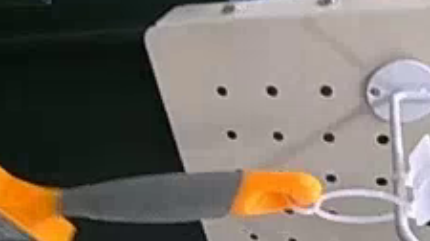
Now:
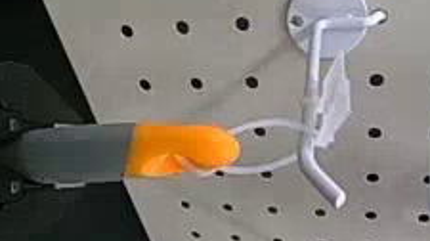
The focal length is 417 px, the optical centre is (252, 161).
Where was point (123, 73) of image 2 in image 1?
[213, 124]
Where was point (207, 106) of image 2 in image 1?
[286, 155]
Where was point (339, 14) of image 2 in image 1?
[413, 88]
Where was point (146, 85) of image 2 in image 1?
[232, 135]
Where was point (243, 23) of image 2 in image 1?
[327, 91]
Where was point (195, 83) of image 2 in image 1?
[277, 135]
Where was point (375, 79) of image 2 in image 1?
out of view
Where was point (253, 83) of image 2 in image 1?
[329, 138]
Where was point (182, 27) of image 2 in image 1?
[271, 91]
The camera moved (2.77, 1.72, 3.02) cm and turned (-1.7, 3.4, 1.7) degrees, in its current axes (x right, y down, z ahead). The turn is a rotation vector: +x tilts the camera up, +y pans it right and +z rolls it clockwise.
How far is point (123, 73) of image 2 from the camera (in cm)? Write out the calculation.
In image 1: (213, 124)
Lens distortion: small
With the camera's turn undone = (213, 124) rotated by (1.7, -3.4, -1.7) degrees = (186, 113)
Shift in x = 186 − 123 = 63 px
Pixels from centre = 186 − 252 = -66 px
Depth = (focal length × move right − pixels from centre × move ahead) / shift = (417 × 2.77 − (-66) × 3.02) / 63 = (1155.09 − (-199.32)) / 63 = 1354.41 / 63 = 21.5 cm
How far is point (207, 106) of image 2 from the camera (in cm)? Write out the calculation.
In image 1: (286, 155)
Lens distortion: small
With the camera's turn undone = (286, 155) rotated by (1.7, -3.4, -1.7) degrees = (261, 142)
Shift in x = 261 − 207 = 54 px
Pixels from centre = 261 − 252 = 9 px
Depth = (focal length × move right − pixels from centre × move ahead) / shift = (417 × 2.77 − 9 × 3.02) / 54 = (1155.09 − 27.18) / 54 = 1127.91 / 54 = 20.9 cm
